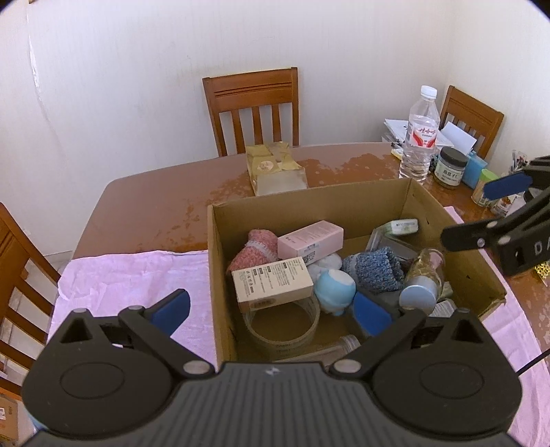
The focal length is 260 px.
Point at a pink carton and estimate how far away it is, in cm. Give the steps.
Position in the image: (311, 239)
Edges: (278, 257), (343, 231)
Size in the image = sqrt((343 - 278)^2 + (257 - 231)^2) = 70 px
True size ≈ 9.0 cm
Depth = focal length * true size / size in the image = 260 * 9.0 / 70 = 33.4 cm
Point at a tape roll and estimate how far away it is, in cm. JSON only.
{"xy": [284, 323], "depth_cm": 29.5}
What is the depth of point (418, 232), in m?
0.338
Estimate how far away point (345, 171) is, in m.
0.543
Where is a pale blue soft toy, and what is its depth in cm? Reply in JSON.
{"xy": [335, 291], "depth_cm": 25.7}
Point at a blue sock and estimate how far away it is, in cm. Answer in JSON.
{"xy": [373, 266], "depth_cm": 27.6}
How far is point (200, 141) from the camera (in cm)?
106.8
